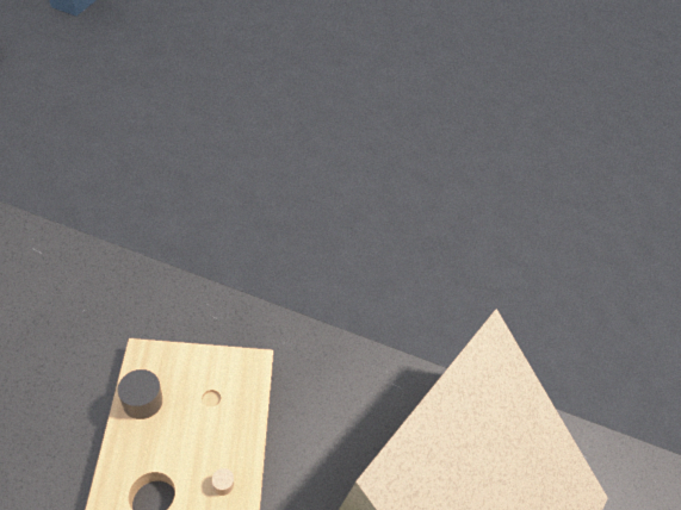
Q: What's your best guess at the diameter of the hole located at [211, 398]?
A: 1.3 centimetres
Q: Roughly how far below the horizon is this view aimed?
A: 51°
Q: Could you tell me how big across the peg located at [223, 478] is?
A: 1.3 centimetres
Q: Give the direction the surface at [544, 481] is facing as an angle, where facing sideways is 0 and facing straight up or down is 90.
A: 56°
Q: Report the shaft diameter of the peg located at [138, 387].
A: 2.6 centimetres
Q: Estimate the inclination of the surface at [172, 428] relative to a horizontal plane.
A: 0°
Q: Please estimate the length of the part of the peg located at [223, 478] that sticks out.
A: 1.3 centimetres
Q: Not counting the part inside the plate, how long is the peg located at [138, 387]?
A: 2.3 centimetres
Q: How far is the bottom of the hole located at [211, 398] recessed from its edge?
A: 0.4 centimetres
